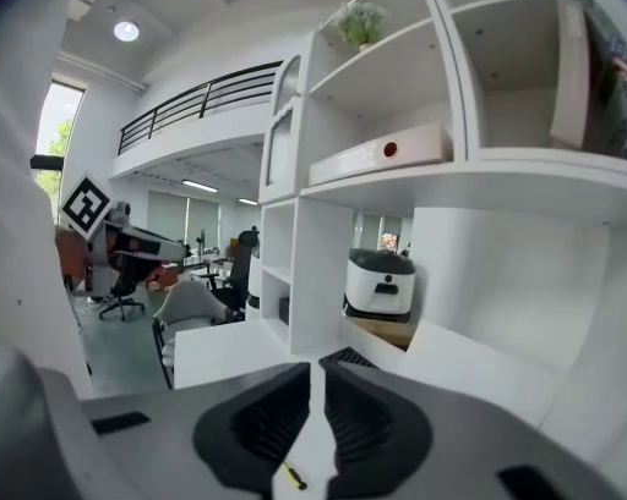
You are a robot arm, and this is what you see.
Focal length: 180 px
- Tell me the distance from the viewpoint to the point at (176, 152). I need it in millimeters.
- That's 2398 millimeters.
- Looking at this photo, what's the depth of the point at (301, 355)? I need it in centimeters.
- Depth: 56.0 centimeters.
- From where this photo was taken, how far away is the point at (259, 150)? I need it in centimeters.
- The point at (259, 150) sits about 293.2 centimeters away.
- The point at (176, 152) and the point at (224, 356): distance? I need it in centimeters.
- I'd say 325.3 centimeters.
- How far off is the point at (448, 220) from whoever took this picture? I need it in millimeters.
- Around 960 millimeters.
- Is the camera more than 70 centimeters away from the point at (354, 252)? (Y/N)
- Y.
